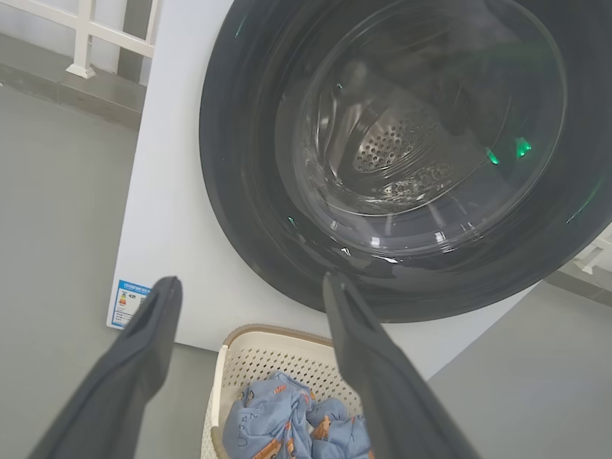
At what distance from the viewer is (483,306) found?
0.511m

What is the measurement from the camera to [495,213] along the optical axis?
483 millimetres

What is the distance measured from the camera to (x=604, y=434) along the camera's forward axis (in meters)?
0.942

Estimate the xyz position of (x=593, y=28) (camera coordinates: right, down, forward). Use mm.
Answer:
(252, -177, 332)

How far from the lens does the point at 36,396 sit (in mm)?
434

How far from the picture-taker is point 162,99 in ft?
1.141

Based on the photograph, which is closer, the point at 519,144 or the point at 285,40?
the point at 285,40

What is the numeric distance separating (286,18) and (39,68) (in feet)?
3.374

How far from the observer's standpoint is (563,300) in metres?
1.458

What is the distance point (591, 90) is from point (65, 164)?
3.074 ft

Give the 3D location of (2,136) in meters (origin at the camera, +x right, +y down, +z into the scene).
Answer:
(-0.732, -0.225, 0.777)

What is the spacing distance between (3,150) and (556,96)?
101.4cm

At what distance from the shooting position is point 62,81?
3.070 feet

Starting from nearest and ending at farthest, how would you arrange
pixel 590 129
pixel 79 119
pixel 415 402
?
pixel 415 402, pixel 590 129, pixel 79 119

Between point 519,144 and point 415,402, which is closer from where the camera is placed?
point 415,402

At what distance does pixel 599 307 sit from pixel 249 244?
168.0 cm

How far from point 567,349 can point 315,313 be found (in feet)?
3.373

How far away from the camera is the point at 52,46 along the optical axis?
0.986 metres

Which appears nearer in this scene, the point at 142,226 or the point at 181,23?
the point at 181,23

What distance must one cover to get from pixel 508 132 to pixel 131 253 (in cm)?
48.5

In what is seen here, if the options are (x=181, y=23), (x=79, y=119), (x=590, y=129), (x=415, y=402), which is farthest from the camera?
(x=79, y=119)

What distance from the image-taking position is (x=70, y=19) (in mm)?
890

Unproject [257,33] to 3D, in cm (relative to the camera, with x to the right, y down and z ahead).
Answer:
(-4.1, -16.6, 29.8)
